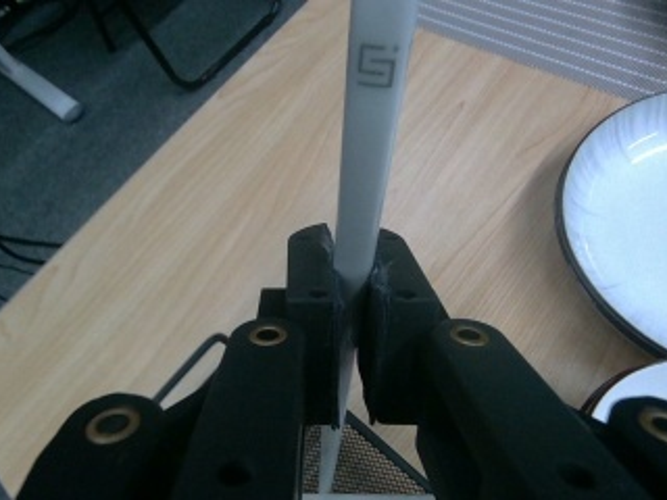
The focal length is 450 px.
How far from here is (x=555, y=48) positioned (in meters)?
0.36

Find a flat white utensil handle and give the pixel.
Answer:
(369, 126)

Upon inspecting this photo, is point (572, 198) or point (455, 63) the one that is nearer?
point (572, 198)

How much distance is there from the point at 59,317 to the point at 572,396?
34.5 cm

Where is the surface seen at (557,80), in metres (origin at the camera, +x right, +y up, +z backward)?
(0.167, 0.127, -0.350)

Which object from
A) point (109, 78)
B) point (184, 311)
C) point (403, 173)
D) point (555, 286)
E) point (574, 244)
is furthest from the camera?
point (109, 78)

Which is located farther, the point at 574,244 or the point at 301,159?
the point at 301,159

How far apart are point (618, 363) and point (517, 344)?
0.05 metres

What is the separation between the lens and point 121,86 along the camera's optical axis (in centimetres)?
133.4

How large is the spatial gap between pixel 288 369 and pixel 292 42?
407 millimetres

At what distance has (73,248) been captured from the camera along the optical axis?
0.35m

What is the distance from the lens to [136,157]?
3.945 feet

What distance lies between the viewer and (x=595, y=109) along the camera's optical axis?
335 millimetres

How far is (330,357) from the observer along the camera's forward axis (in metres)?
0.08

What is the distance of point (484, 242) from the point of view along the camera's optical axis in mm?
303

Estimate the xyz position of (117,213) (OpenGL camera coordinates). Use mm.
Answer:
(-178, 30, -360)

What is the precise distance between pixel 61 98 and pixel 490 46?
135.8 centimetres

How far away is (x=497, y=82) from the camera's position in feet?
1.18
